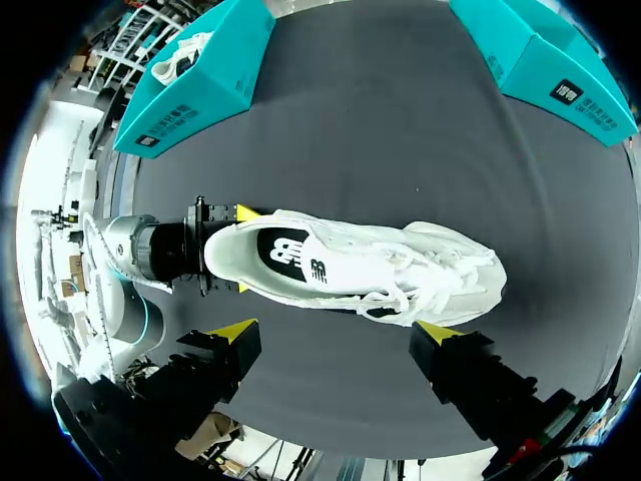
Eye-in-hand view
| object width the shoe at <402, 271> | 6.9 cm. |
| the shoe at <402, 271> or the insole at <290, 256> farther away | The insole. |
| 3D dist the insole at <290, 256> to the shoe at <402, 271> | 12.1 cm. |
